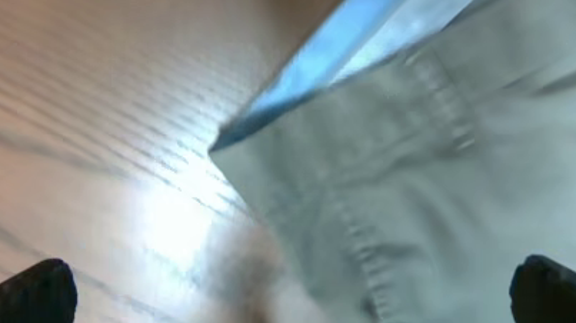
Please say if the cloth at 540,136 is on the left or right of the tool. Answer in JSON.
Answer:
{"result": "right"}
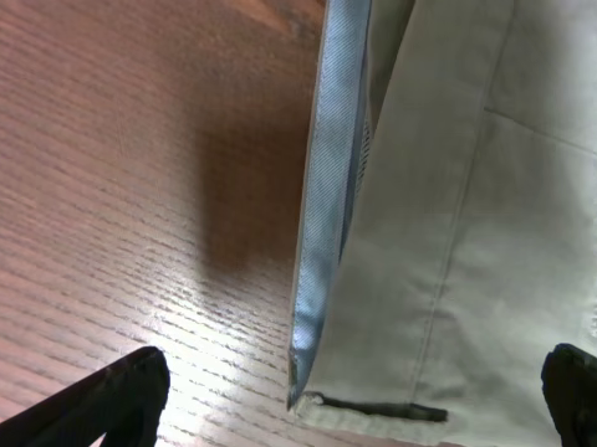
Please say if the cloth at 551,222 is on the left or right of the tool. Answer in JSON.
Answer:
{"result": "right"}
